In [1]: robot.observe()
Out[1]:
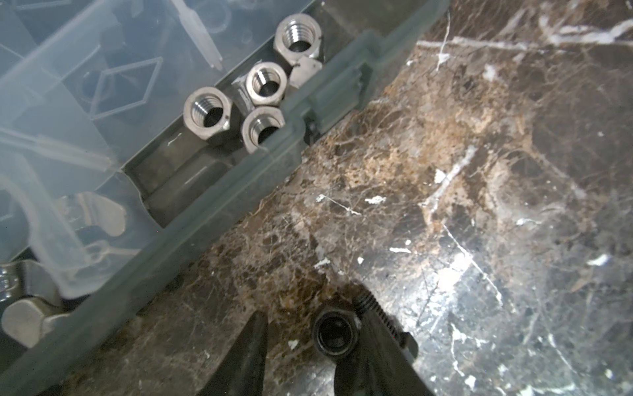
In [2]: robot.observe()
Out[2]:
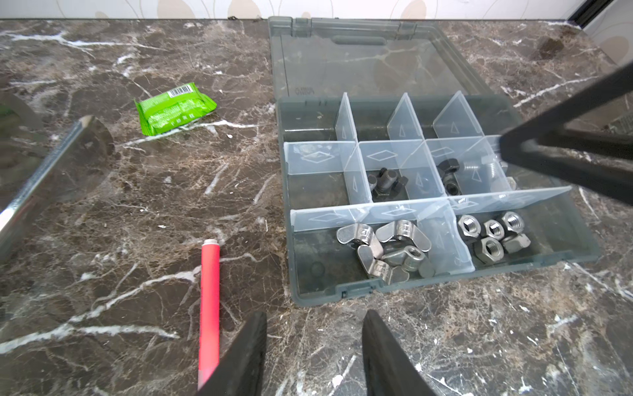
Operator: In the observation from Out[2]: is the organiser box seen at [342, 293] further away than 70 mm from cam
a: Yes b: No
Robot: a
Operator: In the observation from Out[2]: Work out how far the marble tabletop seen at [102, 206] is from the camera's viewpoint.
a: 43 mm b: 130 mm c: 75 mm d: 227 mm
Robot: d
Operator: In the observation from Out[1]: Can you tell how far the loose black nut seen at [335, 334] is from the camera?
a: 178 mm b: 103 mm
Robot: b
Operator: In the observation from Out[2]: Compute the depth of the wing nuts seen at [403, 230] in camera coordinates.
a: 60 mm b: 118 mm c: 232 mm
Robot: c
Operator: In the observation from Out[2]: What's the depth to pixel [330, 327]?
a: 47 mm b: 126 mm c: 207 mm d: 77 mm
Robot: c
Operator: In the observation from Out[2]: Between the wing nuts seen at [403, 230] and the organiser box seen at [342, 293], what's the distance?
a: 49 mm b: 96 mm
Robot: b
